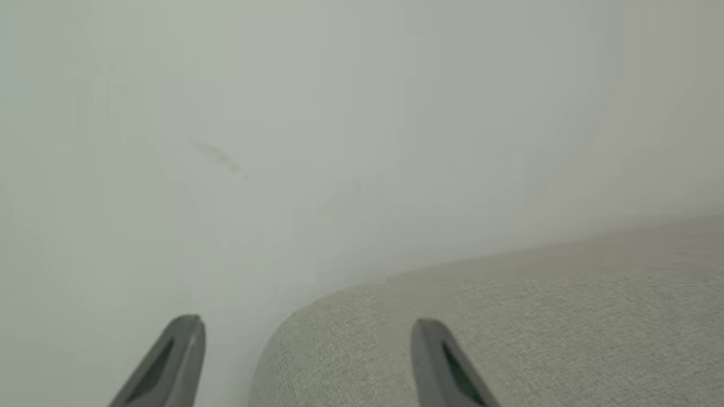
**Question:** Depth to the spot at pixel (x=387, y=133), please. Answer in meters. Answer in JSON.
**Answer:** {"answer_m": 0.544}

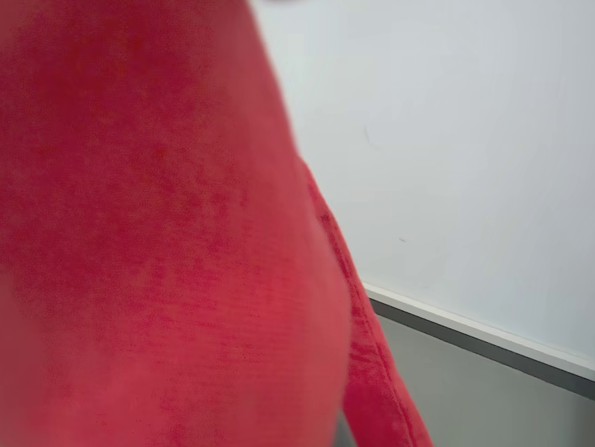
**Question:** Depth to the spot at pixel (x=594, y=75), please. Answer in meters. Answer in JSON.
**Answer:** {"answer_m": 0.375}

